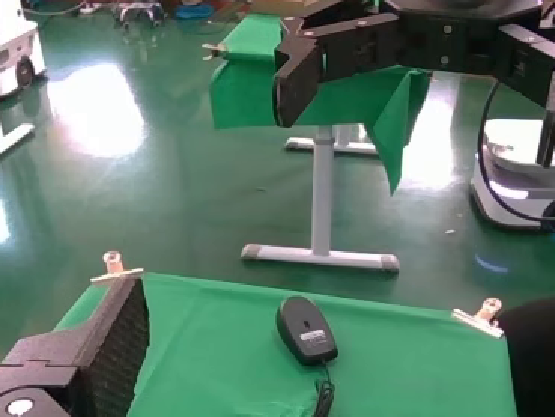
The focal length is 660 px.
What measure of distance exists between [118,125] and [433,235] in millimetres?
1602

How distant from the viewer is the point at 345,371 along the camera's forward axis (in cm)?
76.8

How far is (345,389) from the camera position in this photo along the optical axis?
74.2 centimetres

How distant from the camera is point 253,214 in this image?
243.2cm

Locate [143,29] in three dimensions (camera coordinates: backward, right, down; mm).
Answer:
(-4454, -867, -1161)

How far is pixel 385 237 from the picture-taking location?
2231mm

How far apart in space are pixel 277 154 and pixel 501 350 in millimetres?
2134

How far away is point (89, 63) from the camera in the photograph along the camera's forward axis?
3.833 m

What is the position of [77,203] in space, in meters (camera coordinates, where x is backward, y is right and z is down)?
(-2.475, -0.735, -0.011)

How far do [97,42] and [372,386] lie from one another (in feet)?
12.680

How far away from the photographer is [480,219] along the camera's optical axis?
234.7cm

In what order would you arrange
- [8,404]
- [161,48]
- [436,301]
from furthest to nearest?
1. [161,48]
2. [436,301]
3. [8,404]

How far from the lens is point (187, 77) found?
12.048 feet

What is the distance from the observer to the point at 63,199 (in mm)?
2503

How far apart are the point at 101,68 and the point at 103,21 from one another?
1000 mm

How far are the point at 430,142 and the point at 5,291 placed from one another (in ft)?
6.041

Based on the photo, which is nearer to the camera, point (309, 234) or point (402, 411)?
point (402, 411)

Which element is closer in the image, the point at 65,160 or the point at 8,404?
the point at 8,404

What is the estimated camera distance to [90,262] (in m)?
2.157

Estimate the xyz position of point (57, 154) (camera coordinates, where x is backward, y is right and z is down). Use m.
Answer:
(-2.837, -0.918, -0.221)

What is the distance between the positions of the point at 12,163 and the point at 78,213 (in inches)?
21.00

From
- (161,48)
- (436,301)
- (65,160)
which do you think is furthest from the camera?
(161,48)

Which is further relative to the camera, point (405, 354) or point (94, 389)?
point (405, 354)
